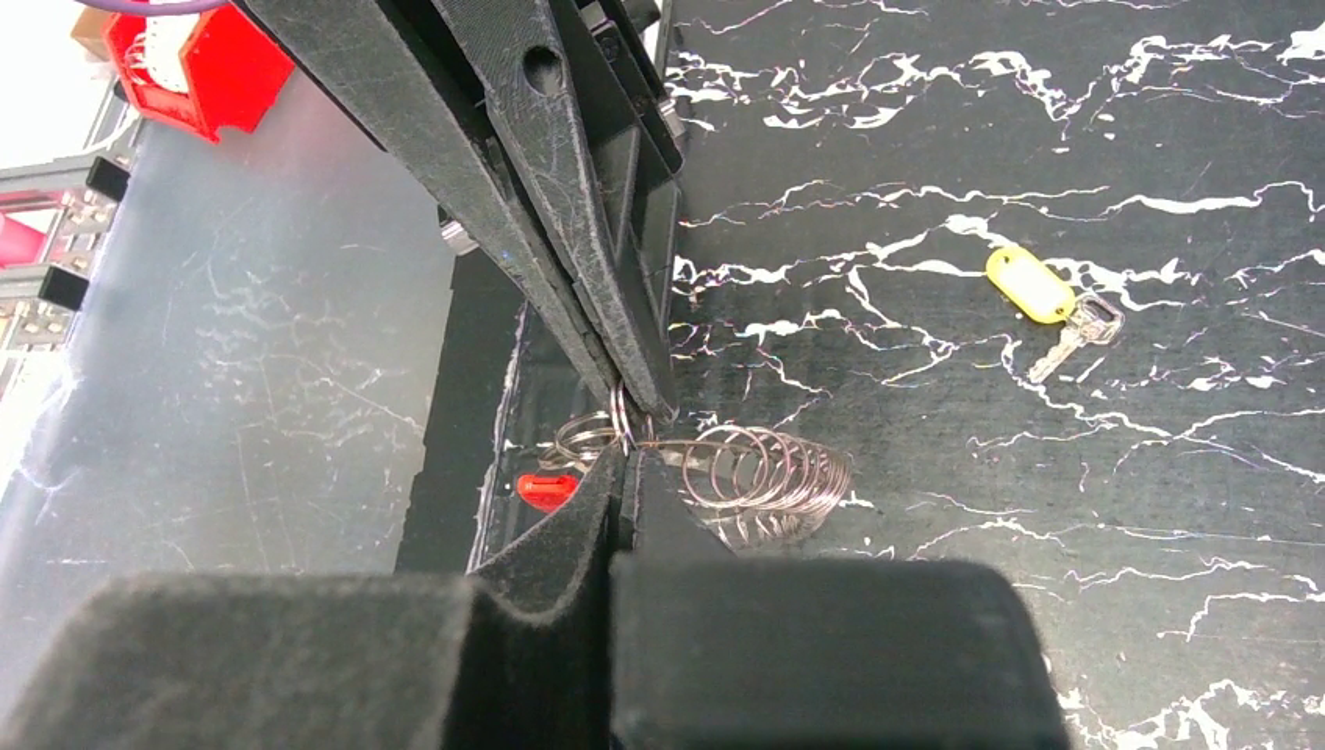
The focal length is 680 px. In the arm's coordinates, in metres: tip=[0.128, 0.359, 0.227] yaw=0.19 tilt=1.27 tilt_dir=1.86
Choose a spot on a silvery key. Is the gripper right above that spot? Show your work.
Silvery key: pixel (1077, 332)
Going straight down, the gripper lands at: (768, 567)
Error right in the image ~ 0.158 m
Error up in the image ~ 0.101 m
Image right, in the arm's axes = (cos(yaw), sin(yaw)) = (cos(0.19), sin(0.19)) = (0.982, 0.189)
Image up, in the arm's axes = (-sin(yaw), cos(yaw)) = (-0.189, 0.982)
Move = error right * image right + error up * image up = 0.158 * (0.982, 0.189) + 0.101 * (-0.189, 0.982) = (0.136, 0.129) m
Goal = tip + move = (0.128, 0.359) + (0.136, 0.129) = (0.264, 0.488) m
Distance to move = sqrt(0.136**2 + 0.129**2) = 0.187 m
Lined up (within 0.02 m)? 0.187 >= 0.02, so no
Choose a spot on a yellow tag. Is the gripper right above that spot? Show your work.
Yellow tag: pixel (1032, 285)
Going straight down, the gripper lands at: (768, 567)
Error right in the image ~ 0.141 m
Error up in the image ~ 0.127 m
Image right, in the arm's axes = (cos(yaw), sin(yaw)) = (cos(0.19), sin(0.19)) = (0.982, 0.189)
Image up, in the arm's axes = (-sin(yaw), cos(yaw)) = (-0.189, 0.982)
Move = error right * image right + error up * image up = 0.141 * (0.982, 0.189) + 0.127 * (-0.189, 0.982) = (0.114, 0.151) m
Goal = tip + move = (0.128, 0.359) + (0.114, 0.151) = (0.242, 0.510) m
Distance to move = sqrt(0.114**2 + 0.151**2) = 0.189 m
Lined up (within 0.02 m)? 0.189 >= 0.02, so no
